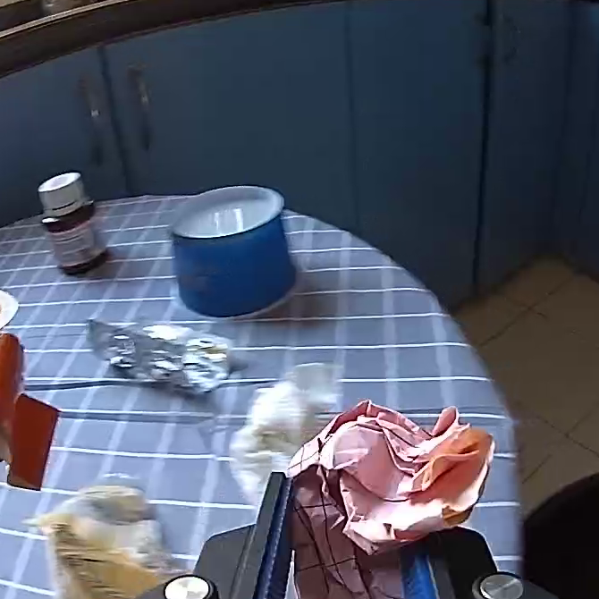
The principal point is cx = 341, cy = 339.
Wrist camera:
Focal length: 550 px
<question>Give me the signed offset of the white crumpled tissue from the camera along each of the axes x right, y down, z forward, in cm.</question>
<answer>[-2.6, 3.1, 22.1]</answer>
